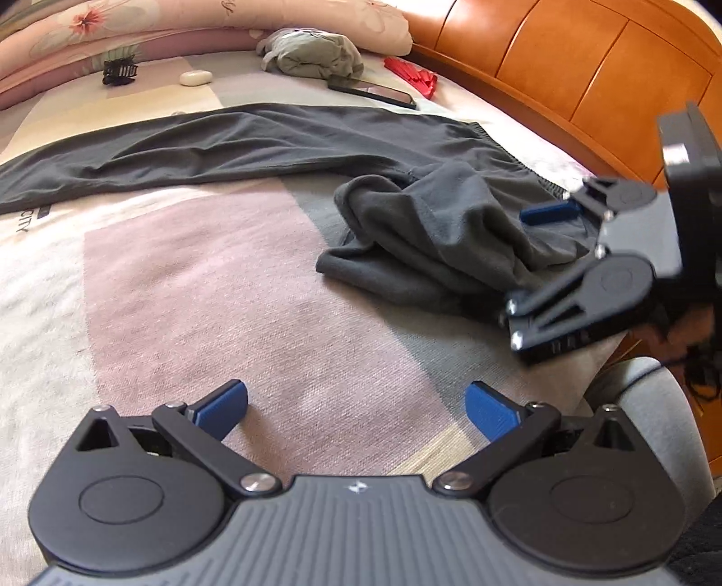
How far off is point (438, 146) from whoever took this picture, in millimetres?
383mm
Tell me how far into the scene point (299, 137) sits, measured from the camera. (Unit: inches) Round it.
13in
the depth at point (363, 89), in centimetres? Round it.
50cm
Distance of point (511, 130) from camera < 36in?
Yes
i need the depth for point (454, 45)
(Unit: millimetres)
779mm
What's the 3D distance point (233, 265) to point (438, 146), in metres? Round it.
0.31m
